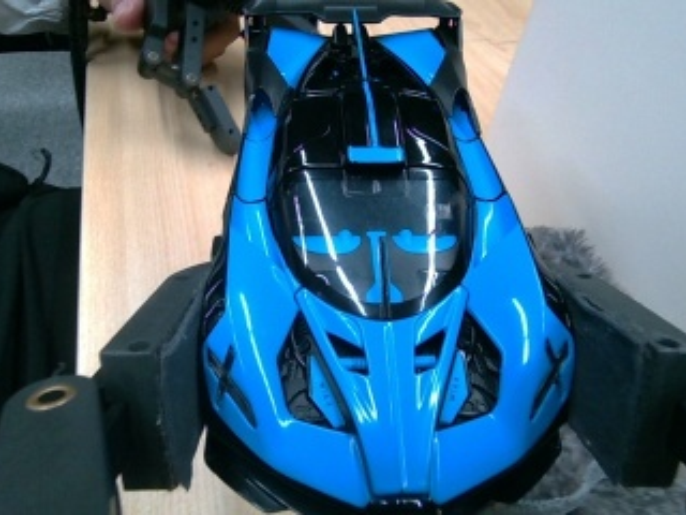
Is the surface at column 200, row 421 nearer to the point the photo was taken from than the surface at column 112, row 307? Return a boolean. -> True
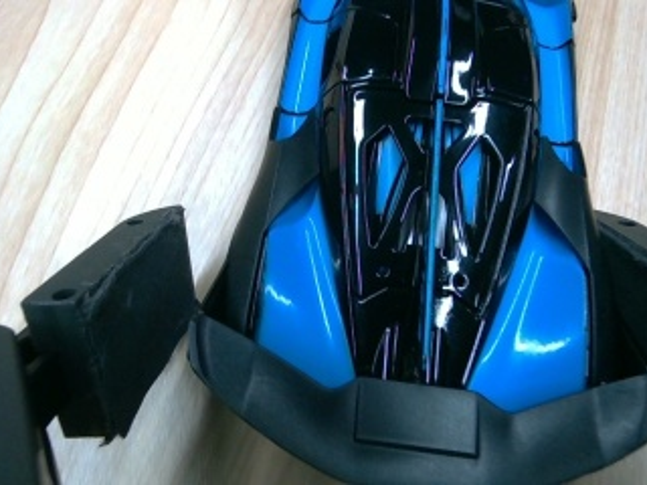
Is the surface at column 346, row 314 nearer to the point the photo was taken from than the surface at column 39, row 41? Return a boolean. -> True
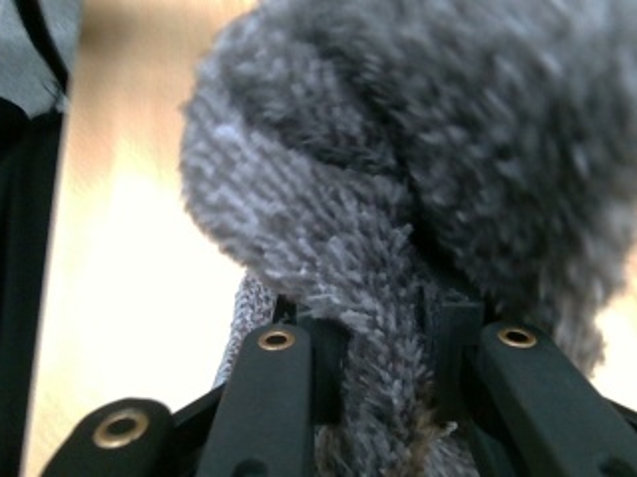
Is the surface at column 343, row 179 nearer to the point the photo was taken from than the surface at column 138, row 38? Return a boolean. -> True
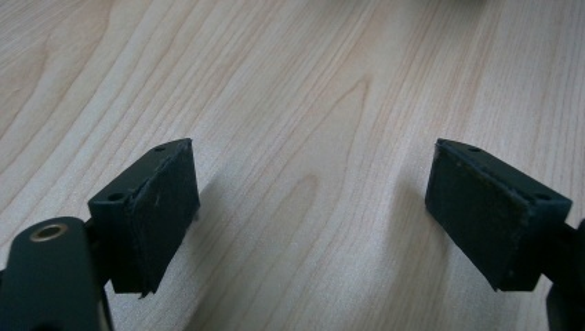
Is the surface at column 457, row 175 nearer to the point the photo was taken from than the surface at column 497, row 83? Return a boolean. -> True
